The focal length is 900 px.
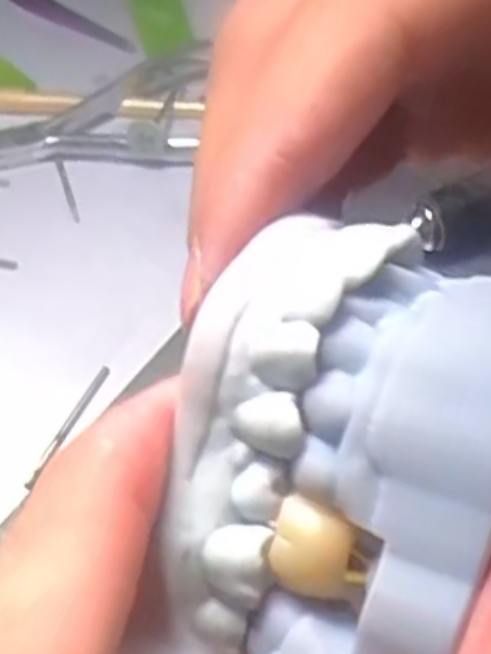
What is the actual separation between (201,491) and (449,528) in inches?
1.19

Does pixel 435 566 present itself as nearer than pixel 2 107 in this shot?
Yes

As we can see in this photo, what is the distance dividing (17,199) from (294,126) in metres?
0.216

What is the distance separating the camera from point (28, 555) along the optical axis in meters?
0.089

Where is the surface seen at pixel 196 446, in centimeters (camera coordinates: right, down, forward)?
(-0.6, 1.4, 10.7)

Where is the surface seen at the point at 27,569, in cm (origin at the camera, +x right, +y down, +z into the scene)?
(-2.2, 2.4, 8.7)

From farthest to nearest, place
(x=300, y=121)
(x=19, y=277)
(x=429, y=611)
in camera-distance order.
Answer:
(x=19, y=277)
(x=300, y=121)
(x=429, y=611)

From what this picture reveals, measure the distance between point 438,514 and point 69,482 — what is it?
4.0 centimetres

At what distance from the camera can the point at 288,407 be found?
0.104 m

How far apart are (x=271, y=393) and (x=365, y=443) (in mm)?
14

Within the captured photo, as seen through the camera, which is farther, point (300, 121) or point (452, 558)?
point (300, 121)

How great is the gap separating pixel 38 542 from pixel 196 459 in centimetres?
2.4

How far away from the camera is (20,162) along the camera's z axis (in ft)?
1.065

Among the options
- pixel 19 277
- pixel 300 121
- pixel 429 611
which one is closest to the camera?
pixel 429 611

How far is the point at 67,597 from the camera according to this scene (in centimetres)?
8.6

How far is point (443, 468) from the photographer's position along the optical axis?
0.093 metres

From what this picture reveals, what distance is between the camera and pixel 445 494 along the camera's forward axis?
0.304 ft

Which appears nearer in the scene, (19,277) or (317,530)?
(317,530)

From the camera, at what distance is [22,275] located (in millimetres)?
294

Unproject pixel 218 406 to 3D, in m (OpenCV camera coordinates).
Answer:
(-0.003, 0.009, 0.107)

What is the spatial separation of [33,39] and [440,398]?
0.330 m

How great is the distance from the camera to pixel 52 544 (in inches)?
3.56

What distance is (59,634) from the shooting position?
0.083m
